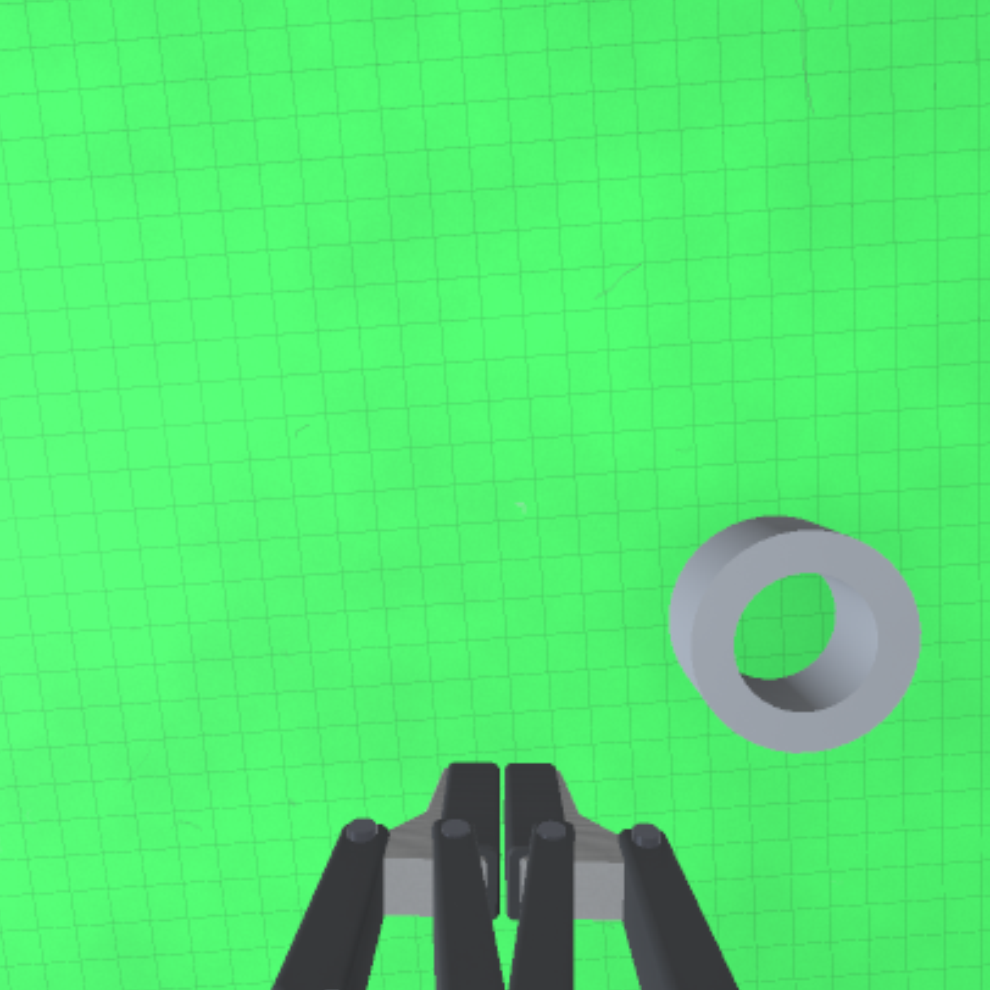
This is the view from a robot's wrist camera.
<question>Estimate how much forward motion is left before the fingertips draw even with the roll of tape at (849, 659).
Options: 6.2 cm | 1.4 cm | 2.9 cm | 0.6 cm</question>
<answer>2.9 cm</answer>
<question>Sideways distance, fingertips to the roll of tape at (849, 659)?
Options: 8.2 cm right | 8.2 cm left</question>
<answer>8.2 cm right</answer>
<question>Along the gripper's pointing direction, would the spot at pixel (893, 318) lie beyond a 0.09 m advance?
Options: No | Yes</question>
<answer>No</answer>
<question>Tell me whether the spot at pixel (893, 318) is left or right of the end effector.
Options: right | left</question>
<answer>right</answer>
